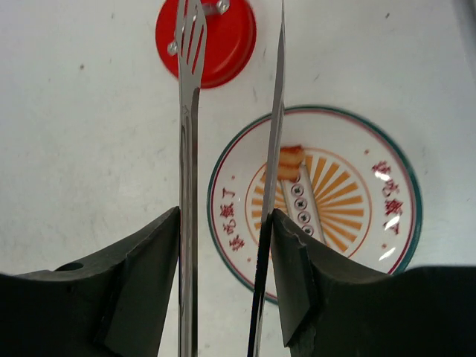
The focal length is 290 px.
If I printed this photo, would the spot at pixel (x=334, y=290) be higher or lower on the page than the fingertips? lower
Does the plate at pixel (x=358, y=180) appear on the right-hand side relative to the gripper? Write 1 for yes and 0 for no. 1
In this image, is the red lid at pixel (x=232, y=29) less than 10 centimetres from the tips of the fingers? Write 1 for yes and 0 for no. 0
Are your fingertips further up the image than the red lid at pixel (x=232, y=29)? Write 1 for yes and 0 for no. 0
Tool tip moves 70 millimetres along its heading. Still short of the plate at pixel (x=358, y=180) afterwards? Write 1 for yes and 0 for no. 1
